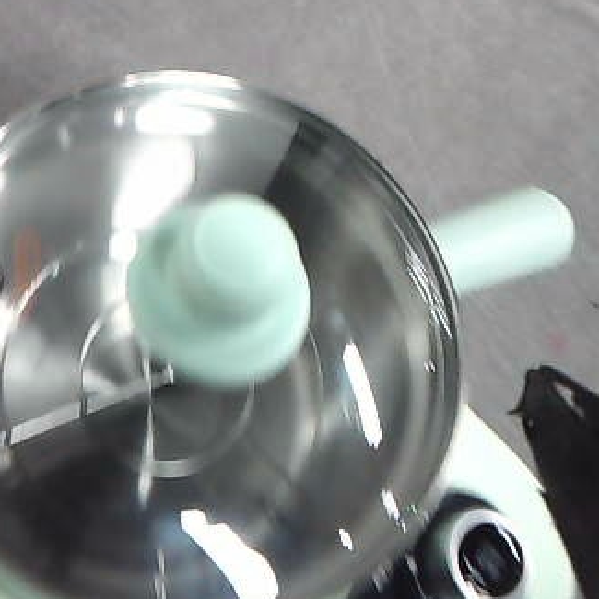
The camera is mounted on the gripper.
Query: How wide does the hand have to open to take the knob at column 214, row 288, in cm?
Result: 4.6 cm
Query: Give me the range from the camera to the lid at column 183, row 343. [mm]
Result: 209 mm
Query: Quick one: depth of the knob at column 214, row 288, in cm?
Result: 19.9 cm
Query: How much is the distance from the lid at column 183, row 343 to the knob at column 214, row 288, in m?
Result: 0.020 m
